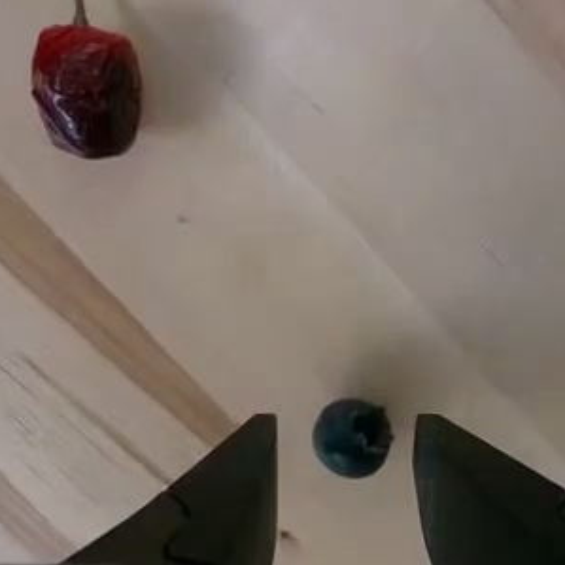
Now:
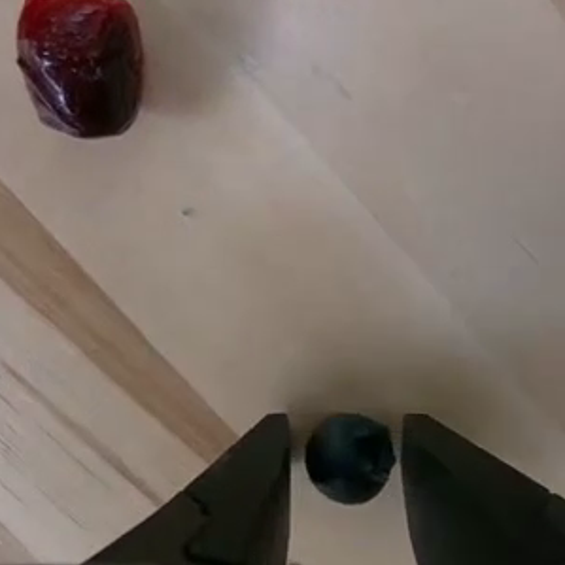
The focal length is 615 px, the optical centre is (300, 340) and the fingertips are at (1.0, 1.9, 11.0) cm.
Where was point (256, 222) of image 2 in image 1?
[244, 228]
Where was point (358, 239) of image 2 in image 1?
[337, 242]
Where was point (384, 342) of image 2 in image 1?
[365, 335]
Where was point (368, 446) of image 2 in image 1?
[365, 425]
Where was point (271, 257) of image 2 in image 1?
[258, 260]
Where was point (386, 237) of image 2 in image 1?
[362, 240]
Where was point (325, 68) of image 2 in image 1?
[304, 90]
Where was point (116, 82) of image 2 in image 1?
[118, 111]
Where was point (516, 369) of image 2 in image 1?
[483, 357]
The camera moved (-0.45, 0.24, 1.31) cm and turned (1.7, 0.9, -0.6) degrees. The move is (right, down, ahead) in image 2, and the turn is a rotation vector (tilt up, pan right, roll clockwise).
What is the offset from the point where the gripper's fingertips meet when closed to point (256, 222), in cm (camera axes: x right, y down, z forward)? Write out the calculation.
In image 1: (244, 228)
Lens distortion: small
Corrected for the turn = (244, 228) rotated by (-1.7, -0.9, 0.6) degrees = (236, 246)
Shift in y = 246 - 222 = 24 px
Pixels from centre = 246 - 340 = -94 px
Depth = (focal length * move down - pixels from centre * move ahead) / shift = (615 * 0.24 - (-94) * 1.31) / 24 = (147.6 - (-123.14)) / 24 = 270.74 / 24 = 11.3 cm
Right of the camera = (x - centre x) * depth / focal length = (256 - 300) * 11.3 / 615 = -0.8 cm
Down from the camera = (y - centre y) * depth / focal length = (222 - 340) * 11.3 / 615 = -2.2 cm
From the fingertips = (right, down, depth) - fingertips = (-0.8, -2.2, 11.3) - (1.0, 1.9, 11.0) = (-1.8, -4.1, 0.3) cm
If I closed now, would that point be between the fingertips? no
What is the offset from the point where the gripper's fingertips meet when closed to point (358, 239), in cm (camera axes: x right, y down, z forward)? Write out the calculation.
In image 1: (337, 242)
Lens distortion: small
Corrected for the turn = (337, 242) rotated by (-1.7, -0.9, 0.6) degrees = (328, 261)
Shift in x = 328 - 358 = -30 px
Pixels from centre = 328 - 300 = 28 px
Depth = (focal length * move right - pixels from centre * move ahead) / shift = (615 * (-0.45) - 28 * 1.31) / (-30) = (-276.75 - 36.68) / (-30) = -313.43 / (-30) = 10.4 cm
Right of the camera = (x - centre x) * depth / focal length = (358 - 300) * 10.4 / 615 = 1.0 cm
Down from the camera = (y - centre y) * depth / focal length = (239 - 340) * 10.4 / 615 = -1.7 cm
From the fingertips = (right, down, depth) - fingertips = (1.0, -1.7, 10.4) - (1.0, 1.9, 11.0) = (0.0, -3.6, -0.6) cm
If I closed now, would that point be between the fingertips? no
